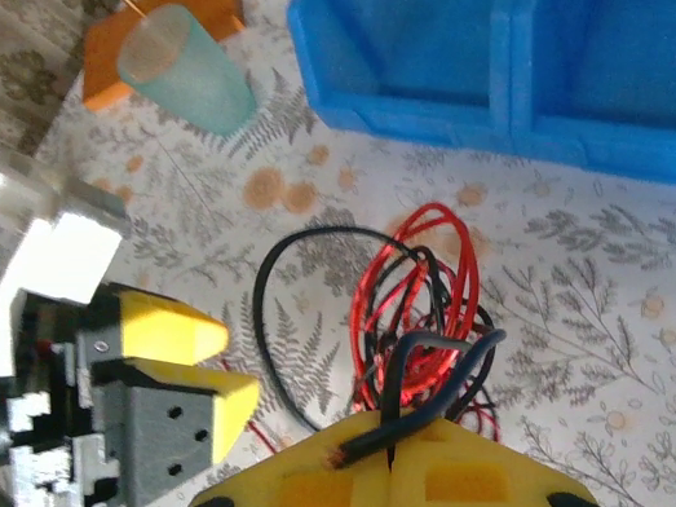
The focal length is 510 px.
[request] Let's figure out how wide the teal cup at pixel 169,58 is.
Options: 68 mm | 137 mm | 278 mm
[reply] 68 mm
[request] Find the real distance, not the image one, between the teal cup at pixel 169,58 and the blue bin at pixel 618,54.
Options: 327 mm | 165 mm | 649 mm
[reply] 327 mm
